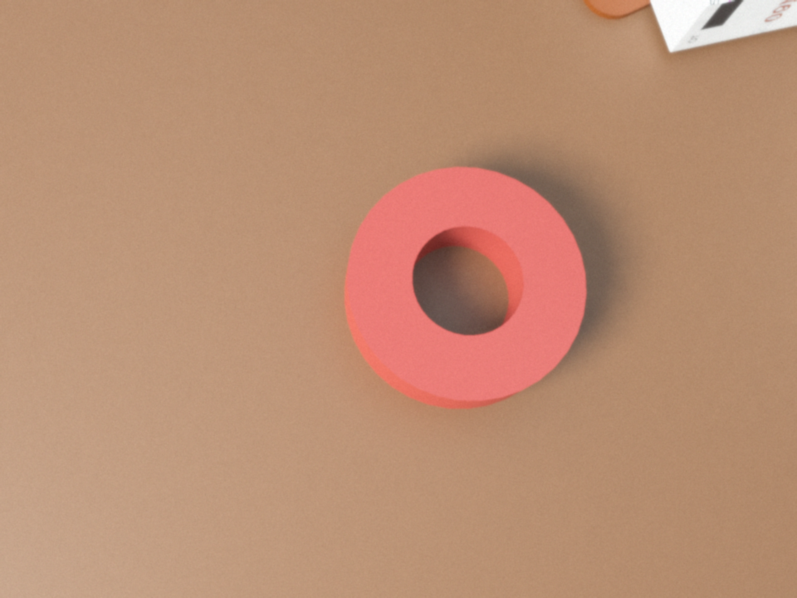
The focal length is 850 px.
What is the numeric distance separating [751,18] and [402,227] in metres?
0.14

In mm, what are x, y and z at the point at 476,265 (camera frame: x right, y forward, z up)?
(24, 262, 10)

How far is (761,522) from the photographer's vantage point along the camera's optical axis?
252mm

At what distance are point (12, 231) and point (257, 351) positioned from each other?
8.1cm

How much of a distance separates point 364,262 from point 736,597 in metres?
0.14

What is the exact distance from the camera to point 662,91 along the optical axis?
0.28m

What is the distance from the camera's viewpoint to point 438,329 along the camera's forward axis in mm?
236

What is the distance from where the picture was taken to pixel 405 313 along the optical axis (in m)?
0.24

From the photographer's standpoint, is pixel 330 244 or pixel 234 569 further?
pixel 330 244

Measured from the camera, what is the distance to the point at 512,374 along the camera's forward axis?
0.772ft

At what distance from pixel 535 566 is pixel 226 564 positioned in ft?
0.28

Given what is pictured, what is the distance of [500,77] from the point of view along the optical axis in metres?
0.28

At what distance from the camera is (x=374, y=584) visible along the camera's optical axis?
23.7cm

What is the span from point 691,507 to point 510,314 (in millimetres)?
78

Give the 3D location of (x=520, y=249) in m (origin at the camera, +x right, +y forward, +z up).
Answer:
(0.035, 0.244, 0.014)

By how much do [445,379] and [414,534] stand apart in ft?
0.15

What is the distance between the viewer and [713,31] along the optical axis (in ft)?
0.91

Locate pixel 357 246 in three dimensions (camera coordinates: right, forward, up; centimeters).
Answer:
(-1.2, 24.0, 1.5)

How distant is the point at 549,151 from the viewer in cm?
27.4
